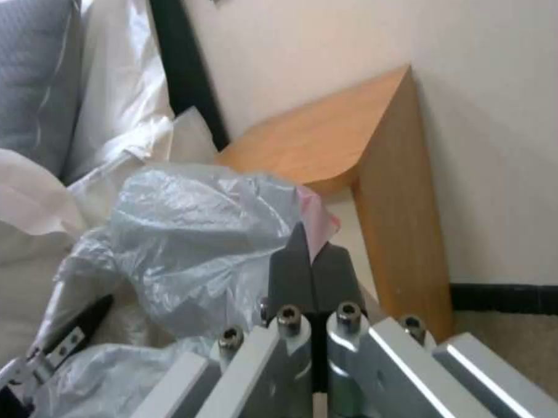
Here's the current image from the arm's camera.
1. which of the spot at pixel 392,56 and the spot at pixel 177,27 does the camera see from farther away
I think the spot at pixel 177,27.
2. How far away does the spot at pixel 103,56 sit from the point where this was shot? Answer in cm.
Maybe 64.5 cm.
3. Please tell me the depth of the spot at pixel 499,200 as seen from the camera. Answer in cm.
Roughly 54.8 cm.
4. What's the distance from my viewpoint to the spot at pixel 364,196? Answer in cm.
33.3 cm or so.
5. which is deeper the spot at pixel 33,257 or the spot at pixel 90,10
That's the spot at pixel 90,10.
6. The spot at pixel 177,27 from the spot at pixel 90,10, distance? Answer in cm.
Somewhere around 17.6 cm.
